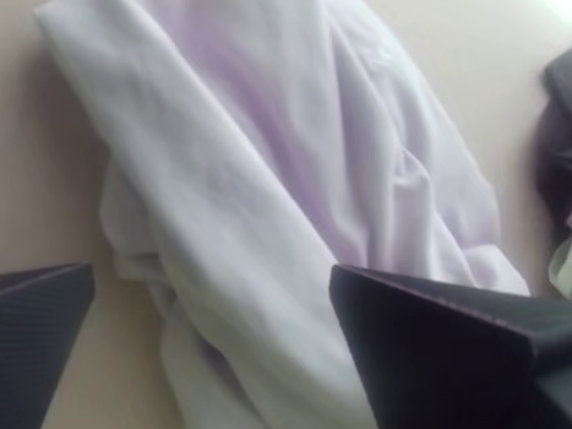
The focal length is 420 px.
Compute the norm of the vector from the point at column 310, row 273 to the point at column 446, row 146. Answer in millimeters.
126 mm
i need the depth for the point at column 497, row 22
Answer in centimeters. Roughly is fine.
30 cm
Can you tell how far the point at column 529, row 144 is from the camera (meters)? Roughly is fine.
0.28 m
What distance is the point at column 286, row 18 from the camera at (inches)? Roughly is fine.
7 in
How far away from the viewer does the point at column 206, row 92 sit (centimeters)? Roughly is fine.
15 cm
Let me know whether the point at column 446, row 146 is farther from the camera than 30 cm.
no
